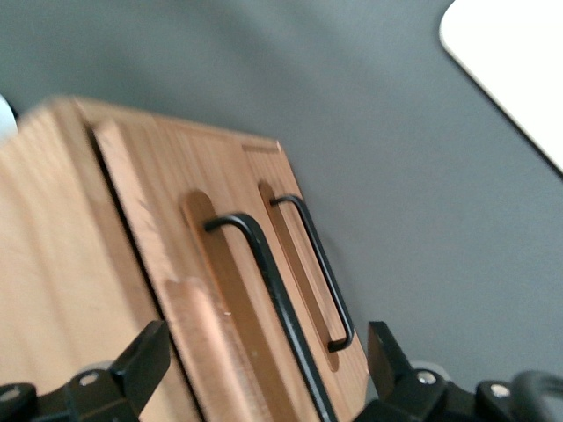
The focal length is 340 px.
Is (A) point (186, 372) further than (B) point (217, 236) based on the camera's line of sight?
No

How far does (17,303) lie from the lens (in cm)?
21.0

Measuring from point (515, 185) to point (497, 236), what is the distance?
62mm

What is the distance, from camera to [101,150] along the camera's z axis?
0.611 ft

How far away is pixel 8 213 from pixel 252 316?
16.1 cm

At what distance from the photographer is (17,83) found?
2.000ft

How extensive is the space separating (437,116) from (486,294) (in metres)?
0.226

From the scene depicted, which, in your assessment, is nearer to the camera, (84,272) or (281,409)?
(84,272)

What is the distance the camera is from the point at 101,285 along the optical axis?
180 mm

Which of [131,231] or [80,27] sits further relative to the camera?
[80,27]

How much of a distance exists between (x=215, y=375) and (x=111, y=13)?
581 millimetres

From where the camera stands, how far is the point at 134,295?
0.178 m

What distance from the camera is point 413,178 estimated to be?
421 mm

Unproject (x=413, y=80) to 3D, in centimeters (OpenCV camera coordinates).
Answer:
(15.4, -15.8, 40.6)

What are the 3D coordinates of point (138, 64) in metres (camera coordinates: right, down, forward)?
(-0.230, -0.230, 0.525)

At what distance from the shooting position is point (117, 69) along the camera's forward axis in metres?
0.538

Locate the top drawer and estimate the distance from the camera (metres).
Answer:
[224,290], 0.204 metres

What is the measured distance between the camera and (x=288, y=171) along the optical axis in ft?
1.455
